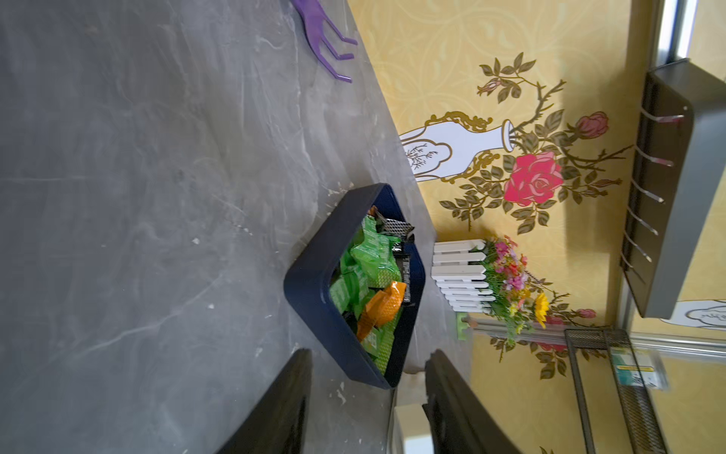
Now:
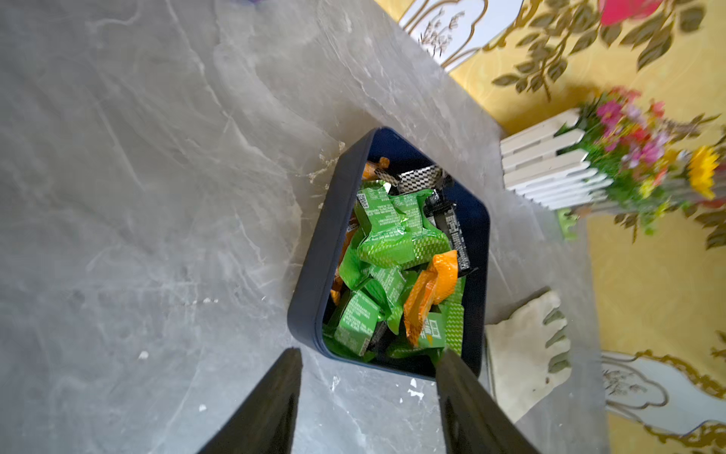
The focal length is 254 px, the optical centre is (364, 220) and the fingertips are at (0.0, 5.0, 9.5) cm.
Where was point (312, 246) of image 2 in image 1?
[317, 235]
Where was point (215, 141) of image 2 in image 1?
[290, 136]
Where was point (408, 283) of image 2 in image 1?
[370, 293]
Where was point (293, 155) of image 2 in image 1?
[325, 172]
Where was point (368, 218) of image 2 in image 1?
[363, 233]
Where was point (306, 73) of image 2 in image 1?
[347, 131]
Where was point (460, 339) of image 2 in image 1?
[386, 362]
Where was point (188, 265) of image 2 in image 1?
[245, 199]
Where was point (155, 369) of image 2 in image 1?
[197, 256]
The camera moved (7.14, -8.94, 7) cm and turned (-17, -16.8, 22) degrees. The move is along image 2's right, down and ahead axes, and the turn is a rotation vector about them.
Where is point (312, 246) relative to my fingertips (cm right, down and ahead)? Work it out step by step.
In image 1: (317, 235)
Lens distortion: small
With the camera's turn undone = (317, 235) rotated by (17, 16.8, -22) degrees = (385, 163)
Parallax in y = 163 - 246 = -83 px
Pixels from centre = 163 - 220 = -57 px
Depth = (focal length × move down - pixels from centre × move ahead) / parallax = (254 × (-8.94) - (-57) × 7) / (-83) = (-2270.76 - (-399)) / (-83) = -1871.76 / (-83) = 22.6 cm
Right of the camera = (x - centre x) × depth / focal length = (312 - 364) × 22.6 / 254 = -4.6 cm
Down from the camera = (y - centre y) × depth / focal length = (246 - 220) × 22.6 / 254 = 2.3 cm
From the fingertips = (right, down, depth) - fingertips = (-4.6, 2.3, 22.6) - (0.0, 5.0, 9.5) = (-4.6, -2.7, 13.1) cm
Between the fingers? no
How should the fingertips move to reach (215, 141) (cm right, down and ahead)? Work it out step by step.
In image 1: (290, 136)
Lens distortion: small
With the camera's turn undone = (290, 136) rotated by (17, 16.8, -22) degrees = (318, 75)
Parallax in x = 318 - 215 = 103 px
Pixels from centre = 318 - 364 = -46 px
Depth = (focal length × move right - pixels from centre × move ahead) / parallax = (254 × 7.14 - (-46) × 7) / 103 = (1813.56 - (-322)) / 103 = 2135.56 / 103 = 20.7 cm
Right of the camera ≈ -12.2 cm
Down from the camera ≈ -6.0 cm
From the fingertips = (right, down, depth) - fingertips = (-12.2, -6.0, 20.7) - (0.0, 5.0, 9.5) = (-12.2, -11.0, 11.2) cm
Between the fingers? no
